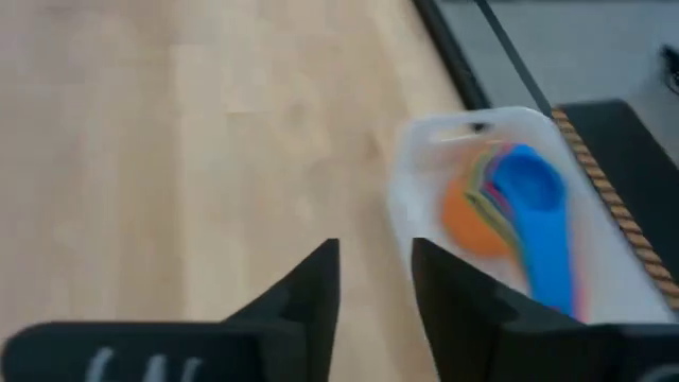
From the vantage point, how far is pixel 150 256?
261 mm

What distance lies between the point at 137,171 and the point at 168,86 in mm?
96

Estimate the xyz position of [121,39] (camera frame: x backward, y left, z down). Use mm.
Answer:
(-350, 224, -159)

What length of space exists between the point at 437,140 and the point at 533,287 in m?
0.125

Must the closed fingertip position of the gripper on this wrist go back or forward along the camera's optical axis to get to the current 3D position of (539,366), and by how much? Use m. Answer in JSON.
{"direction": "back", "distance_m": 0.062}

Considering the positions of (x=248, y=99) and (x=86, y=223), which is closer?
(x=86, y=223)

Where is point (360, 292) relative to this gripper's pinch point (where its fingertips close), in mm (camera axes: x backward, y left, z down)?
(-163, -6, 58)

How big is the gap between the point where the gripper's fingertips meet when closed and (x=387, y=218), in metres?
0.198

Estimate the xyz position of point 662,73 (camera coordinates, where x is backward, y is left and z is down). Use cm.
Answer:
(-186.4, -176.0, -66.0)

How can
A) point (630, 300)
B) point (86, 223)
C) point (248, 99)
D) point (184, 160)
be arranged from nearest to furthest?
point (630, 300) → point (86, 223) → point (184, 160) → point (248, 99)

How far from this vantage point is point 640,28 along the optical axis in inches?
80.76

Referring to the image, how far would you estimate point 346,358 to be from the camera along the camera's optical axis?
0.250 metres

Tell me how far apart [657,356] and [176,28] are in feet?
1.440

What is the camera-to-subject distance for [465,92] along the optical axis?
0.378 metres

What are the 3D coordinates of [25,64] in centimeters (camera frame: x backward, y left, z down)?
(-32.0, 29.4, -12.2)

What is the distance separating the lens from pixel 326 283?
77 millimetres

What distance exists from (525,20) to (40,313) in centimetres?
235.5

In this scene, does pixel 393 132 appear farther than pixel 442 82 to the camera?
No

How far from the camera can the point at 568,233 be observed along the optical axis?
227mm

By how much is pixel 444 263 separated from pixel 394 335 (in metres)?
0.199

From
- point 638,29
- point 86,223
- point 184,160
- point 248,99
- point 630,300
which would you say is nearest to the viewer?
point 630,300

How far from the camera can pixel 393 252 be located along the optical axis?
11.46 inches

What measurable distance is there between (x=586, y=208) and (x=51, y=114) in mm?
443

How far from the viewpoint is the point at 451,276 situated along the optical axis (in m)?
0.077

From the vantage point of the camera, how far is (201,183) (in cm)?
29.4

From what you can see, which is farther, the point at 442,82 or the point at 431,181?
the point at 442,82

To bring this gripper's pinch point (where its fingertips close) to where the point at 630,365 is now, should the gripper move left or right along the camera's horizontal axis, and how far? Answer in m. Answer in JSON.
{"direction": "right", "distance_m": 0.020}
